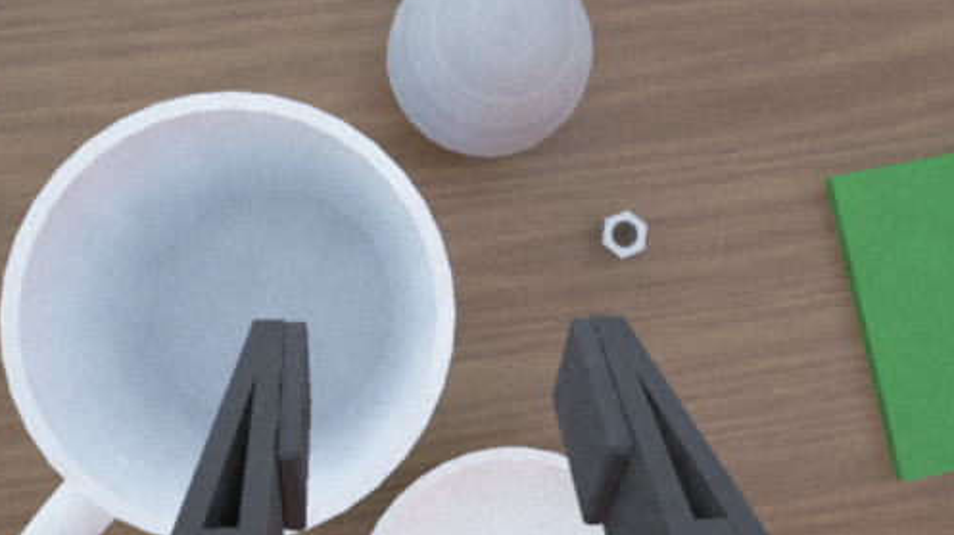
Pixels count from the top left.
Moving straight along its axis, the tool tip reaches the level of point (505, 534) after 5.9 cm.
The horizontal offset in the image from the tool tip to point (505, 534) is 3.4 cm right.
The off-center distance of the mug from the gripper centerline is 6.1 cm left.
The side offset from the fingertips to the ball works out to 2.5 cm right.
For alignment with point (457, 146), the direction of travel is right.
